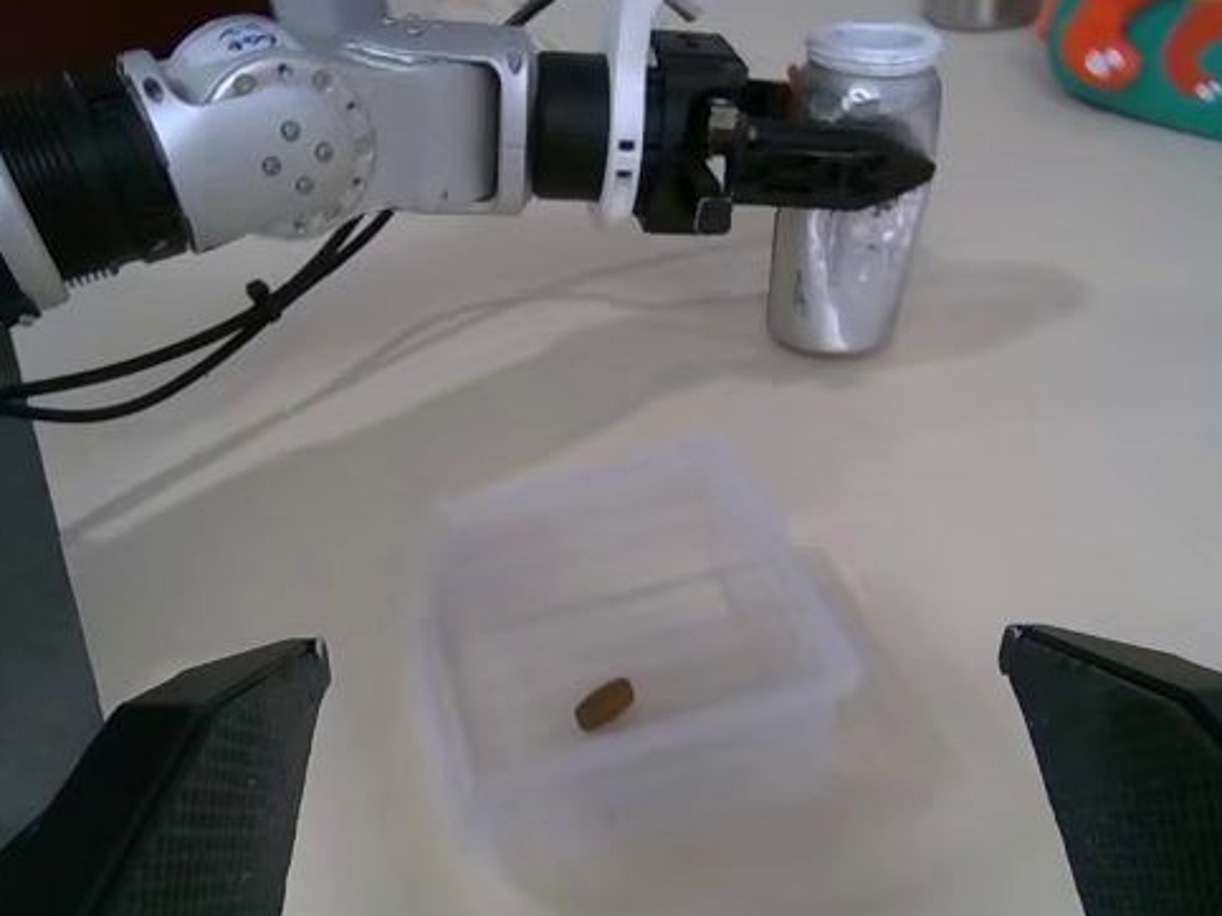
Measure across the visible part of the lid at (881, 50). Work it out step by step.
Real size ≈ 4.3 cm
Edge pixels: (808, 50), (939, 50)
Apparent size = 939 - 808 = 131 px
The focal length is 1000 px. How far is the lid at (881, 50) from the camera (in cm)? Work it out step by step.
Depth = focal length * real size / apparent size = 1000 * 4.3 / 131 = 32.8 cm
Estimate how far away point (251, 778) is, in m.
0.081
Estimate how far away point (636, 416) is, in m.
0.385
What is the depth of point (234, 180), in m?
0.292
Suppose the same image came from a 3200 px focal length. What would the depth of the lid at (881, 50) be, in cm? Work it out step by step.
Depth = focal length * real size / apparent size = 3200 * 4.3 / 131 = 105.0 cm
